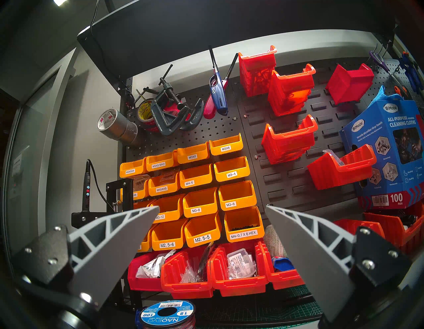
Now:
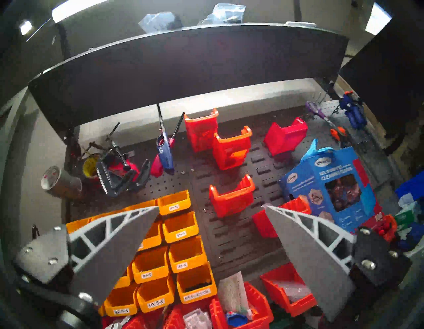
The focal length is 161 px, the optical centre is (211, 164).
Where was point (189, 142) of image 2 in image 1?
[243, 88]
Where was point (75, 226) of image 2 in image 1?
[131, 166]
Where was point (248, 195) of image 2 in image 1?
[309, 137]
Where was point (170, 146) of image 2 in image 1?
[223, 86]
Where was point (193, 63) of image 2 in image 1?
[246, 3]
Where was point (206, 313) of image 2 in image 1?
[250, 255]
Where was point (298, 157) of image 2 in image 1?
[363, 107]
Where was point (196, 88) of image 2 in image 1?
[250, 31]
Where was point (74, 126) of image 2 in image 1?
[127, 78]
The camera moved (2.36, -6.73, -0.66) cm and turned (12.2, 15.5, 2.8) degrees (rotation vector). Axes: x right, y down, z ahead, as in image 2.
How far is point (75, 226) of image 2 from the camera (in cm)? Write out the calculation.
Match in image 1: (131, 166)
Lens distortion: too large to triangulate
Depth by eye ≈ 41.6 cm
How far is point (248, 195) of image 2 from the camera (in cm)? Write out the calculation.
Match in image 1: (309, 137)
Lens distortion: too large to triangulate
Depth by eye ≈ 39.0 cm
